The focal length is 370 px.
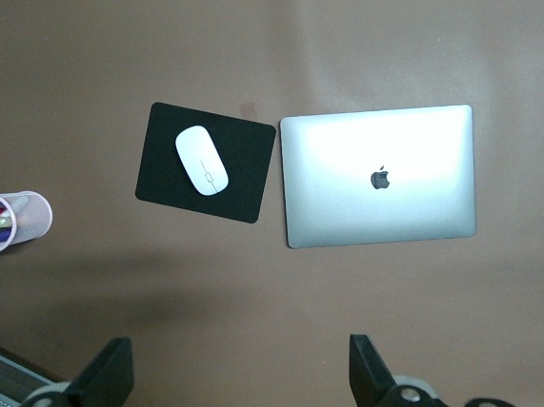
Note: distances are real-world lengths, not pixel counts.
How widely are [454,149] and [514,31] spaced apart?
20.5 centimetres

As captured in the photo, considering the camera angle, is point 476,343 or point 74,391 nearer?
point 74,391

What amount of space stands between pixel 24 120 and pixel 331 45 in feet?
1.698

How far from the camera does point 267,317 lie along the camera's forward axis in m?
0.619

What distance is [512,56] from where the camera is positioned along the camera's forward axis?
58.4 centimetres

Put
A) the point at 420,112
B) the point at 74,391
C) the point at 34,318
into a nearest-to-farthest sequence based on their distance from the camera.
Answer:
the point at 74,391
the point at 420,112
the point at 34,318

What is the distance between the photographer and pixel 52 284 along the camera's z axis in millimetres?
620

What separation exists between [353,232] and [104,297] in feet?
1.423

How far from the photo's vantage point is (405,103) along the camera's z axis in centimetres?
59.2

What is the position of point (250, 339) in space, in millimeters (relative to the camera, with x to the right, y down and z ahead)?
(-37, 230, 623)

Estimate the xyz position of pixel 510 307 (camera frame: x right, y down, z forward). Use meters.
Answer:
(0.395, 0.173, 0.613)

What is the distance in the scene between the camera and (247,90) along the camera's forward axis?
593 millimetres

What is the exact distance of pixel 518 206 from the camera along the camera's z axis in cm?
60.1

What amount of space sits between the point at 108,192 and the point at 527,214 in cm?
68.8

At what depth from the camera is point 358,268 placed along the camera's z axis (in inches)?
24.08

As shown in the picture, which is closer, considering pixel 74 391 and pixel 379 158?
pixel 74 391

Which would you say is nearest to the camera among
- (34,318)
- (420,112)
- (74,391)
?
(74,391)

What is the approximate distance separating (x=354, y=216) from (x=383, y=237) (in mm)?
58

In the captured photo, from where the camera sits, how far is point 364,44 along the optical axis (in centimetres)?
58.6

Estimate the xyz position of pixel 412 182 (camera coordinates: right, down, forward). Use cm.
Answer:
(22.3, -3.4, 59.3)

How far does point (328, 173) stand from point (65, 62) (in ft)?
1.525

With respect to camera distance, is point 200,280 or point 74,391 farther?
point 200,280

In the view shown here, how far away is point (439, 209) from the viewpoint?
23.45 inches
